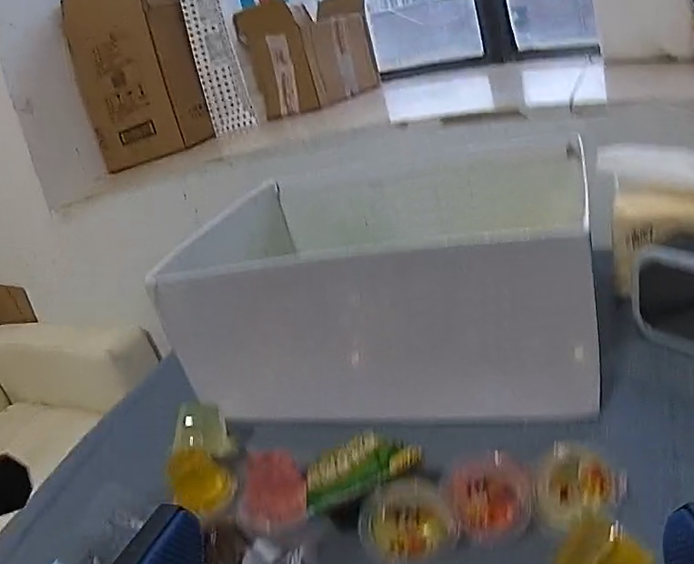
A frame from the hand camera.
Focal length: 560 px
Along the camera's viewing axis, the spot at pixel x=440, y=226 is 19.1 in out.
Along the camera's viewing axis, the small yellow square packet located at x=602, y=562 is 7.2 in out.
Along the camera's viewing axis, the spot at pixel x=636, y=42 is 29.3 in out.
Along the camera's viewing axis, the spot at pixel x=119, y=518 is 13.0 in out.
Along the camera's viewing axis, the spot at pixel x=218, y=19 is 36.0 in out.
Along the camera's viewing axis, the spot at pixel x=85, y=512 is 13.5 in out.
